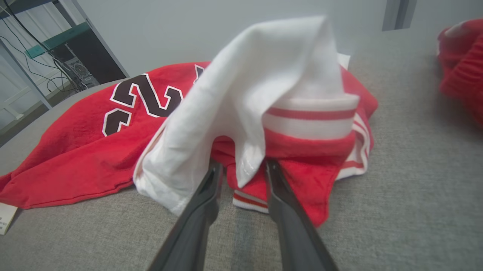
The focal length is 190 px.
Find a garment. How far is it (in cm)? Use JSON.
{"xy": [270, 101], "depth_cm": 7.2}
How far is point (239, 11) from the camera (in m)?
0.538
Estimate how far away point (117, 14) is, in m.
0.623
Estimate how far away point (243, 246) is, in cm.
10.7
